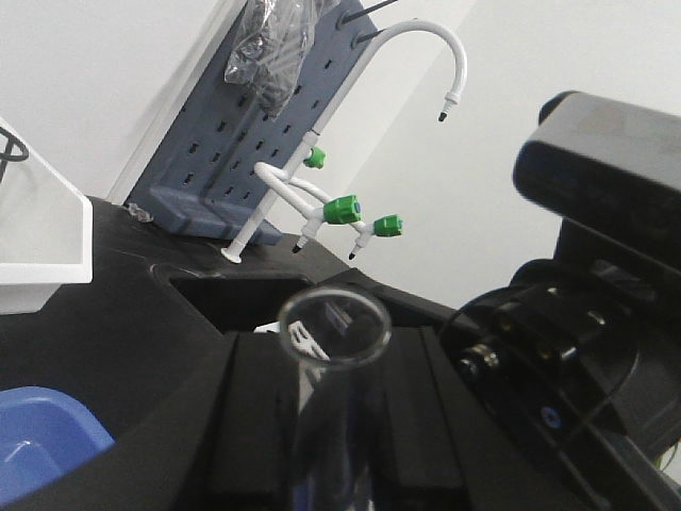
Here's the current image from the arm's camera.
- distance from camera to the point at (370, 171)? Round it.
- It's 1.61 m away.
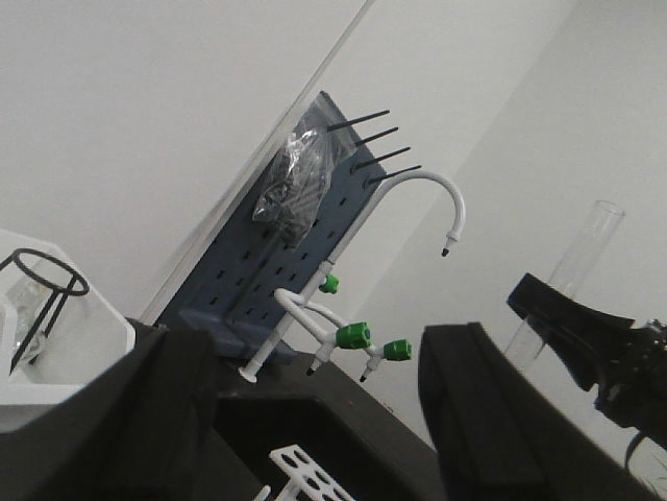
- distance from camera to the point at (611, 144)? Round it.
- It's 1.50 m away.
